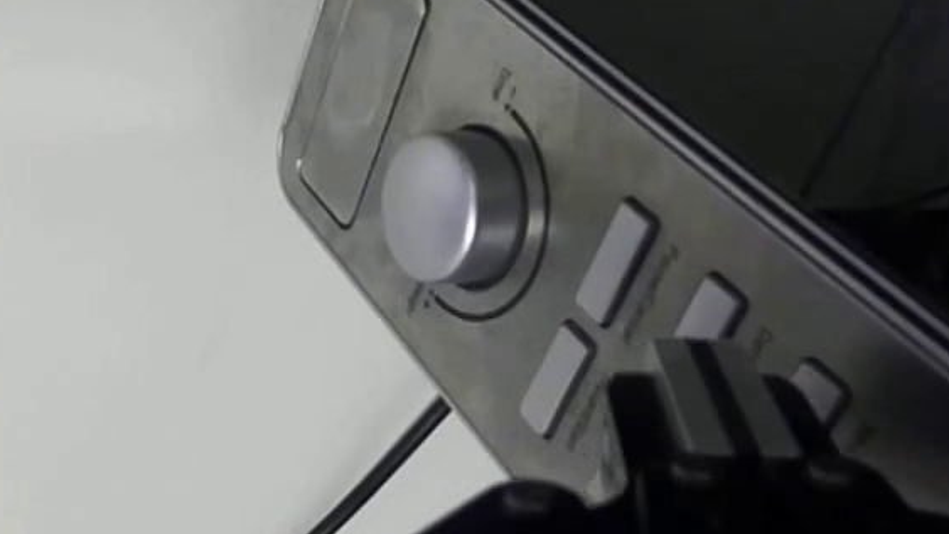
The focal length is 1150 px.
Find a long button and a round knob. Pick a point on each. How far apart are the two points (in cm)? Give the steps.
Long button: pixel (717, 305), depth ≈ 18.8 cm
Round knob: pixel (455, 191), depth ≈ 21.9 cm
Gap across the image ≈ 4.8 cm
Depth gap = 21.9 - 18.8 = 3.1 cm
Straight-line distance = sqrt(gap across the image^2 + depth gap^2) = sqrt(4.8^2 + 3.1^2) = 5.7 cm
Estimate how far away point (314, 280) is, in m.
0.350
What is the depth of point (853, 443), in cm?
17.0
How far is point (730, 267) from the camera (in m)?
0.185
